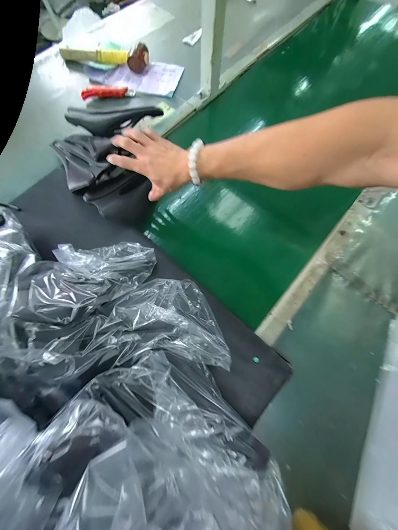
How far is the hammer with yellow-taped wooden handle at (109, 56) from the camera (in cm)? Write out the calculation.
Edge pixels: (61, 56), (148, 56)
Real size across the view ≈ 26.0 cm
Size in the image = 148 - 61 = 87 px
Focal length ≈ 210 px
Distance = focal length × real size / size in the image = 210 × 26.0 / 87 = 62.8 cm
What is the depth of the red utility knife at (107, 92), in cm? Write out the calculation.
Edge pixels: (80, 96), (135, 92)
Real size across the view ≈ 15.4 cm
Size in the image = √((135 - 80)² + (96 - 92)²) = 55 px
Distance = focal length × real size / size in the image = 210 × 15.4 / 55 = 58.8 cm
